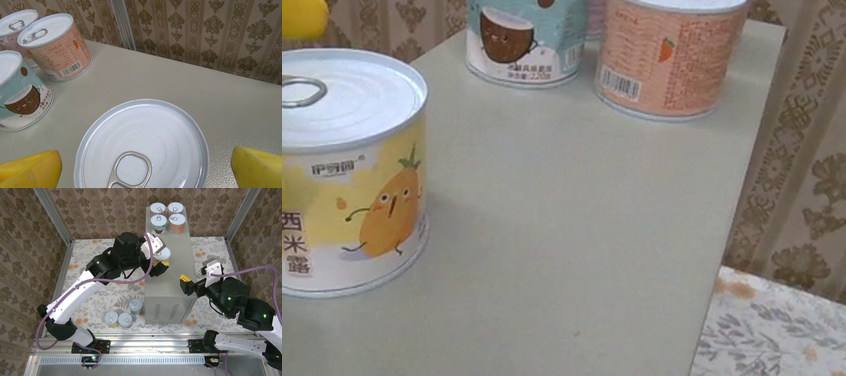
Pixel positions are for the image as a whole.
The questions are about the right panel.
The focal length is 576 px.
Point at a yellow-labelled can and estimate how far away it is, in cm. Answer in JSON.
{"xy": [332, 209], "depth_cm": 18.4}
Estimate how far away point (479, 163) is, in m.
0.276
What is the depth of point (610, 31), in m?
0.315
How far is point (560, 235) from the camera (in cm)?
23.7
